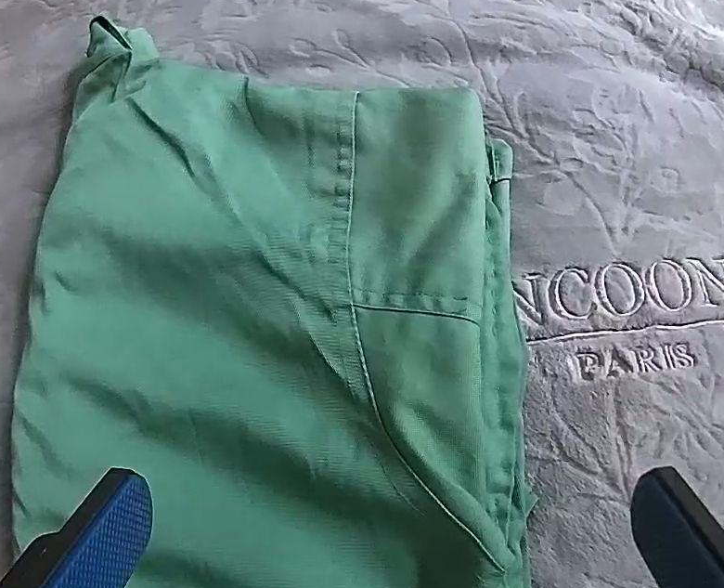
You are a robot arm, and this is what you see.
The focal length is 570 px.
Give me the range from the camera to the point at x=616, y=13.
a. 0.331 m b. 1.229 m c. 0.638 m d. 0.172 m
a. 0.331 m
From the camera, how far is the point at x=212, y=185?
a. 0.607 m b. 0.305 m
b. 0.305 m
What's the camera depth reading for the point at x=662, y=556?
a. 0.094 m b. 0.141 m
a. 0.094 m
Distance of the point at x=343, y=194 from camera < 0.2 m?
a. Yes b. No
b. No
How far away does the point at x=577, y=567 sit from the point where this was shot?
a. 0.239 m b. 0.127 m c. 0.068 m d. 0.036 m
a. 0.239 m
